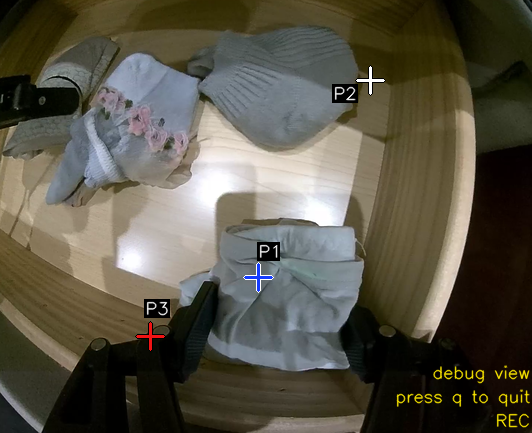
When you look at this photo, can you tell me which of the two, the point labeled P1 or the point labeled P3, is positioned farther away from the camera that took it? the point labeled P1
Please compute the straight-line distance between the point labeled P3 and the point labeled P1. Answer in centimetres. 5.0 centimeters
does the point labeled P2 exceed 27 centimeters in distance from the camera no
